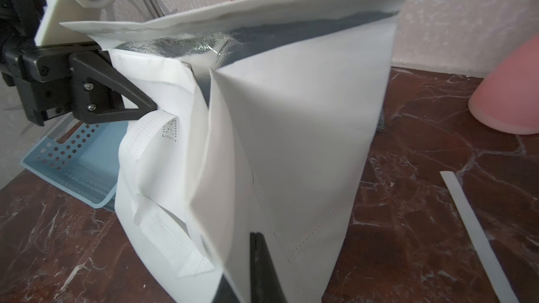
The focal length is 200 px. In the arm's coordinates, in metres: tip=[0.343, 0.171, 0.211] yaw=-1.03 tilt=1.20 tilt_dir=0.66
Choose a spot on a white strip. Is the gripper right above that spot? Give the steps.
White strip: pixel (480, 241)
Spot straight below the gripper: (295, 286)
Gap right in the image ≈ 0.210 m
Gap up in the image ≈ 0.035 m
Image right, in the arm's axes = (cos(yaw), sin(yaw)) = (cos(-1.03), sin(-1.03)) = (0.515, -0.857)
Image up, in the arm's axes = (-sin(yaw), cos(yaw)) = (0.857, 0.515)
Move = gap right × image right + gap up × image up = 0.210 × (0.515, -0.857) + 0.035 × (0.857, 0.515) = (0.138, -0.162) m
Target = tip + move = (0.343, 0.171) + (0.138, -0.162) = (0.481, 0.009) m
Length of the move = √(0.138² + (-0.162)²) = 0.213 m
Lined up (within 0.02 m)? 0.213 ≥ 0.02, so no
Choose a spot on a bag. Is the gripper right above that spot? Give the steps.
Bag: pixel (263, 72)
Spot straight below the gripper: (295, 286)
Gap right in the image ≈ 0.020 m (measured in the arm's xy plane; from this camera angle, the point appears left of the landing spot)
Gap up in the image ≈ 0.053 m
Image right, in the arm's axes = (cos(yaw), sin(yaw)) = (cos(-1.03), sin(-1.03)) = (0.515, -0.857)
Image up, in the arm's axes = (-sin(yaw), cos(yaw)) = (0.857, 0.515)
Move = gap right × image right + gap up × image up = 0.020 × (0.515, -0.857) + 0.053 × (0.857, 0.515) = (0.056, 0.010) m
Target = tip + move = (0.343, 0.171) + (0.056, 0.010) = (0.399, 0.181) m
Length of the move = √(0.056² + 0.010²) = 0.057 m
Lined up (within 0.02 m)? 0.057 ≥ 0.02, so no
